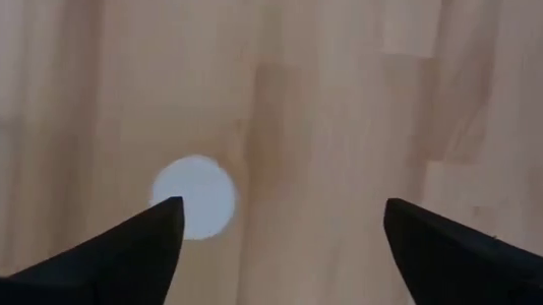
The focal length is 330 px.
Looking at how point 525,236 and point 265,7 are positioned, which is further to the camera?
point 525,236

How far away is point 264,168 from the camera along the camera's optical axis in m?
0.246

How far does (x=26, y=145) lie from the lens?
22.3 centimetres

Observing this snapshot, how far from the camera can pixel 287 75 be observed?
0.802 feet

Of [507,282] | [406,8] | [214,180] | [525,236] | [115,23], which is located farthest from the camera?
[525,236]

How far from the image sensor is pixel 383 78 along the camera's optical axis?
0.254 meters

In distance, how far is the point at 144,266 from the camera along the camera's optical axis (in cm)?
7.4

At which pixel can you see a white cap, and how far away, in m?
(194,196), 0.170 m

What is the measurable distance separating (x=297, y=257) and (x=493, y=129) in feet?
0.616

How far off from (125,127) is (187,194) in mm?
95

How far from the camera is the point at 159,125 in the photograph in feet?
0.770

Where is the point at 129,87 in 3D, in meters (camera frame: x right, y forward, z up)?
(-0.101, 0.231, 0.046)

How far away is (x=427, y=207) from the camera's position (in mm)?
264

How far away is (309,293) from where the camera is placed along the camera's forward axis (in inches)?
10.06

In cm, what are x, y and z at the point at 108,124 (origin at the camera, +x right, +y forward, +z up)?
(-11.6, 23.0, 2.0)

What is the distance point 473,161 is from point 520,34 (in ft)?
0.351

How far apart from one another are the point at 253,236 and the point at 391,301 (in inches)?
4.94
